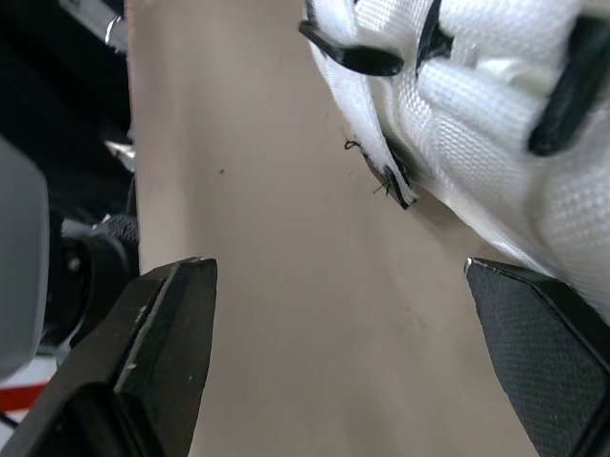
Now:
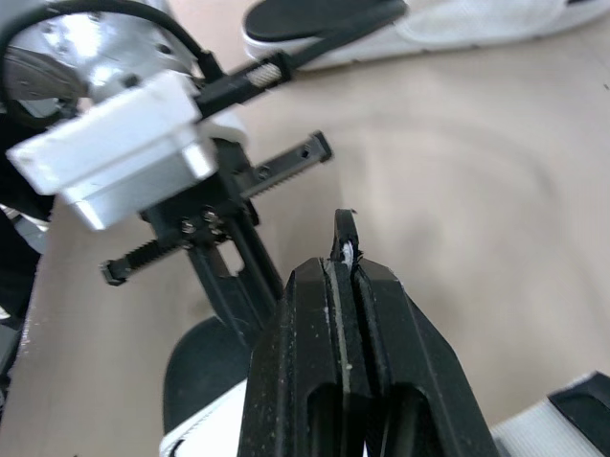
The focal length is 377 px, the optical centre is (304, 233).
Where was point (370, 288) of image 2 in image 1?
on the gripper
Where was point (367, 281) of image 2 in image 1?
on the gripper
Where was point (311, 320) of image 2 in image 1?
on the gripper
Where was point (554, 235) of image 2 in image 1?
out of view
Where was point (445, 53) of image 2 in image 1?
out of view
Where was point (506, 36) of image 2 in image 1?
out of view
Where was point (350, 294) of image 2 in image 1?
on the gripper
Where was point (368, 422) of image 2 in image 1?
on the gripper
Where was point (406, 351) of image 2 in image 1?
on the gripper
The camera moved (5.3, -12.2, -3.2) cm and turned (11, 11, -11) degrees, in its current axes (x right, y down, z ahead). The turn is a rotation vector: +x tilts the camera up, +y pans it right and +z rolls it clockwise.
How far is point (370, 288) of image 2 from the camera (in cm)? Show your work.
Match in image 1: it moves with the camera, so can't triangulate
Depth by eye ~ 7.2 cm
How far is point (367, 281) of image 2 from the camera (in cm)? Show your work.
Match in image 1: it moves with the camera, so can't triangulate
Depth by eye ~ 7.4 cm
